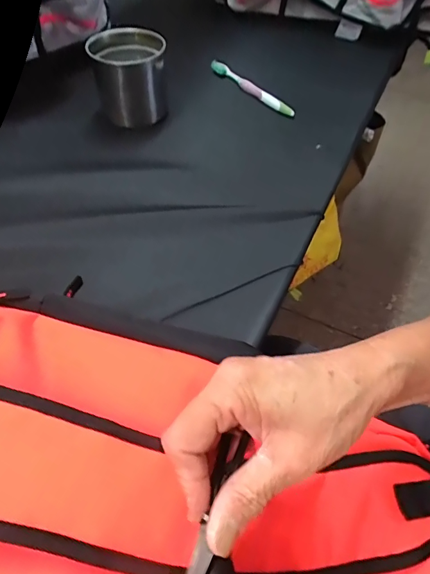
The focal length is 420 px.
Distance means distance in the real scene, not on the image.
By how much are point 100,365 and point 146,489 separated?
99mm

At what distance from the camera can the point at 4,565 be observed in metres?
0.248

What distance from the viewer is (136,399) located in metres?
0.308

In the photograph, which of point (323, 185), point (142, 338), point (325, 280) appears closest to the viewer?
point (142, 338)

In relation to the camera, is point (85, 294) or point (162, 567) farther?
point (85, 294)

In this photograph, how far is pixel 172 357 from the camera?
0.337 meters

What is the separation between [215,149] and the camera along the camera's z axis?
698mm

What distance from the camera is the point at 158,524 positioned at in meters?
0.265

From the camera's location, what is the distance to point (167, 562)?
257 mm

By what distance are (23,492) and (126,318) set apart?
0.498ft

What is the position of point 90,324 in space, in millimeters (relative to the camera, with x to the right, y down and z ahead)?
(-104, 31, 351)

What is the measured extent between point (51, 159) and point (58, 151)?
21 millimetres

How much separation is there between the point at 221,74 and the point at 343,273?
35.01 inches

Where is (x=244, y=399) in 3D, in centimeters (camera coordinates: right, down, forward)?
(1.5, 5.6, 21.0)

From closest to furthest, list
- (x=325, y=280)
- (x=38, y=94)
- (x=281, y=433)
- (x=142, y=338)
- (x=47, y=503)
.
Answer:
(x=281, y=433) → (x=47, y=503) → (x=142, y=338) → (x=38, y=94) → (x=325, y=280)

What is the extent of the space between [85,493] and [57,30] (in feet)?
2.338

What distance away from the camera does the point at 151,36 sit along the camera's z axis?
1.864ft

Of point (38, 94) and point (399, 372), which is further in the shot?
point (38, 94)

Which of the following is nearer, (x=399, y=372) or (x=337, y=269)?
(x=399, y=372)

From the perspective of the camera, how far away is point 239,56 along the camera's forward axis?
0.974m

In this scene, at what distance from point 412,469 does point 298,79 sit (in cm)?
91.2

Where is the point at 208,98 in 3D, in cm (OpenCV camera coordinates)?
(-1.0, -30.1, 67.1)

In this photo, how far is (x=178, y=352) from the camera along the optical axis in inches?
13.45
